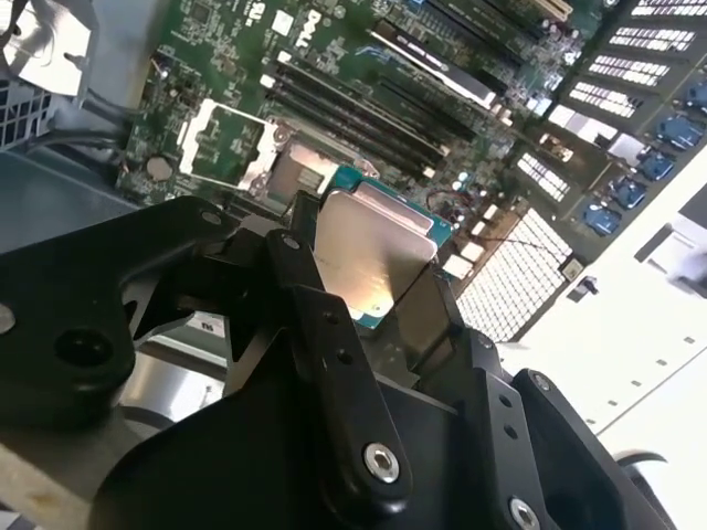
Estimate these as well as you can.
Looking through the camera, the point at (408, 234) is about 14.0cm away.
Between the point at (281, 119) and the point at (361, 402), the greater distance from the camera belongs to the point at (281, 119).
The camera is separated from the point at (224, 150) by 36.0cm.
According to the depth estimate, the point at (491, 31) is 31.8cm from the camera.
